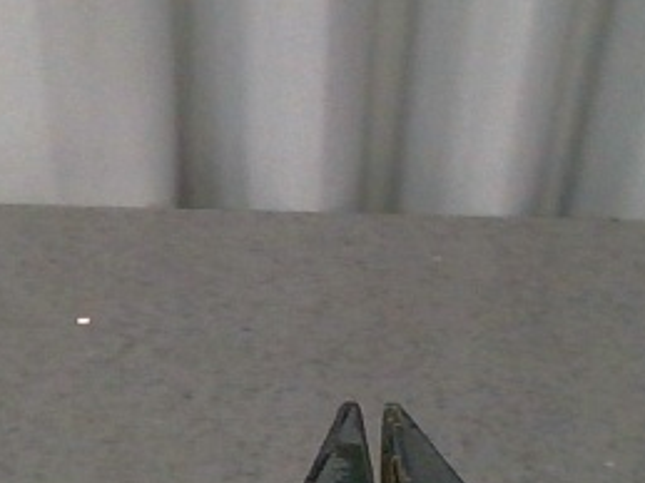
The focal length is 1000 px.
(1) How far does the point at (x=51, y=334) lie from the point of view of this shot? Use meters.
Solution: 0.522 m
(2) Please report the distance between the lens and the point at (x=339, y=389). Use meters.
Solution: 0.500 m
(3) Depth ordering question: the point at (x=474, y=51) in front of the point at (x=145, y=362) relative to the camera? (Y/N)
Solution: N
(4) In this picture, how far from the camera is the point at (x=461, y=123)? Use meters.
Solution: 0.628 m
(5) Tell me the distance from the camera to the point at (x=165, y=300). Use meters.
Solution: 0.551 m
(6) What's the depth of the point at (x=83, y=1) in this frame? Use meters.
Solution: 0.547 m
